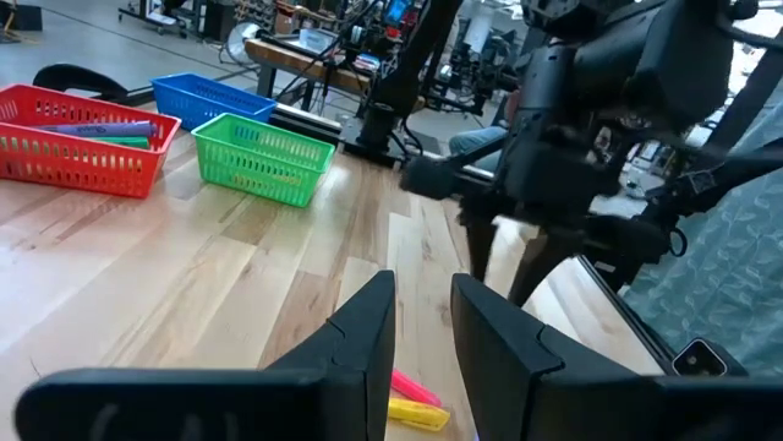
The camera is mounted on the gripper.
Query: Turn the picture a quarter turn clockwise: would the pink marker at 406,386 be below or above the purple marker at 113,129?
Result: Below.
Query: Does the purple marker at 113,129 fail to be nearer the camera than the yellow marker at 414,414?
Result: Yes.
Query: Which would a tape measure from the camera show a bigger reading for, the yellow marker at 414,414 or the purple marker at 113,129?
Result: The purple marker.
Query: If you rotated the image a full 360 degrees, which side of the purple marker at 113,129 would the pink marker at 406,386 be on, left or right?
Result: Right.
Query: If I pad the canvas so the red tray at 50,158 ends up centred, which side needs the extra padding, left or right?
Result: Left.
